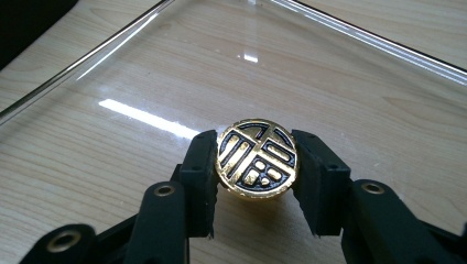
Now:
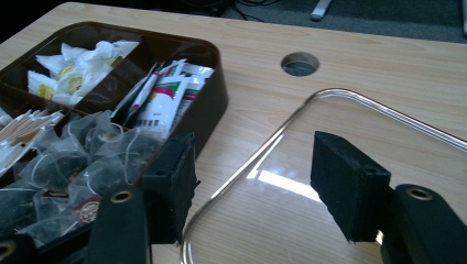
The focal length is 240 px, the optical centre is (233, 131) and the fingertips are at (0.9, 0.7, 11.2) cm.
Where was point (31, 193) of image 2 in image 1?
out of view
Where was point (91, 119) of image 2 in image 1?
out of view
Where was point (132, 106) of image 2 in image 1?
out of view
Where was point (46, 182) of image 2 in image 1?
out of view
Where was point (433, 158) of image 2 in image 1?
[349, 82]
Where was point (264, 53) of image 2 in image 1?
out of view
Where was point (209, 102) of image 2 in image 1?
out of view
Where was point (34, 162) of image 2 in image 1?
out of view
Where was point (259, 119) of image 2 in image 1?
[120, 22]
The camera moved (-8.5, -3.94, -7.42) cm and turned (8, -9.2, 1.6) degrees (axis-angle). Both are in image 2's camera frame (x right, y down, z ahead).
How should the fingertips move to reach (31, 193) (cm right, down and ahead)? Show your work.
Same point in image 1: out of view, so can't triangulate
Depth by eye ≈ 19.8 cm
Right of the camera = (x - centre x) · depth / focal length = (31 - 233) · 19.8 / 240 = -16.7 cm
Down from the camera = (y - centre y) · depth / focal length = (193 - 131) · 19.8 / 240 = 5.1 cm
From the fingertips = (right, down, depth) - fingertips = (-16.7, 5.1, 19.8) - (0.9, 0.7, 11.2) = (-17.6, 4.4, 8.6) cm
Would the fingertips close on that exact spot? no
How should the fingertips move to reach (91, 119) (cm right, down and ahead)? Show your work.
Same point in image 1: out of view, so can't triangulate
Depth by eye ≈ 22.3 cm
Right of the camera = (x - centre x) · depth / focal length = (91 - 233) · 22.3 / 240 = -13.2 cm
Down from the camera = (y - centre y) · depth / focal length = (119 - 131) · 22.3 / 240 = -1.1 cm
From the fingertips = (right, down, depth) - fingertips = (-13.2, -1.1, 22.3) - (0.9, 0.7, 11.2) = (-14.1, -1.8, 11.1) cm
Would the fingertips close on that exact spot? no
